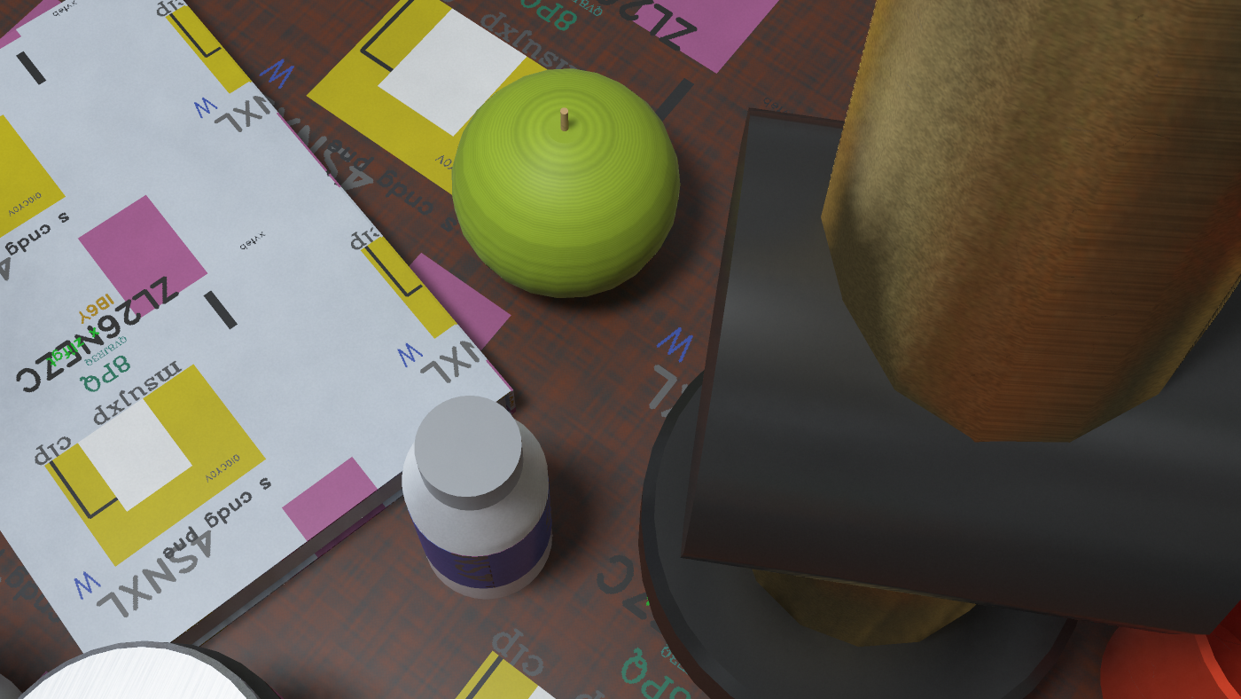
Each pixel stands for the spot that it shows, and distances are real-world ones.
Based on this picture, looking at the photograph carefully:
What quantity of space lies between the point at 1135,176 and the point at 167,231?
36.9 centimetres

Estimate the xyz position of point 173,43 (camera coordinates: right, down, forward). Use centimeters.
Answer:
(-16.7, -11.4, 53.6)

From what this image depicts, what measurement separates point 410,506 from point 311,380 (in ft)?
0.274

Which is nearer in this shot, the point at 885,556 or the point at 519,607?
the point at 885,556

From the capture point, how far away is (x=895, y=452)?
0.296 meters

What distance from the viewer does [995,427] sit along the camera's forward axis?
0.288 meters

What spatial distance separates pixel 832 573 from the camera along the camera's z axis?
0.324 meters

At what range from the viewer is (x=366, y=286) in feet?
1.635

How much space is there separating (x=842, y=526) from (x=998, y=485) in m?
0.034

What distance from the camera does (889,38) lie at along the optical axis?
24.8 cm

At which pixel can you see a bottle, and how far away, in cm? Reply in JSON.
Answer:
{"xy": [479, 498], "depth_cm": 39.8}

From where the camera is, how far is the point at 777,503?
305 millimetres

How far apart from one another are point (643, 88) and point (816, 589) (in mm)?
233

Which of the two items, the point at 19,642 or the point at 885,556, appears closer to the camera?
the point at 885,556

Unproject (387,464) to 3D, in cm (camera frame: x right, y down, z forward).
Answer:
(-7.7, 3.8, 47.3)

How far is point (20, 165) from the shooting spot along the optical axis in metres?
0.514

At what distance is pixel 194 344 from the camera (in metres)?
0.488
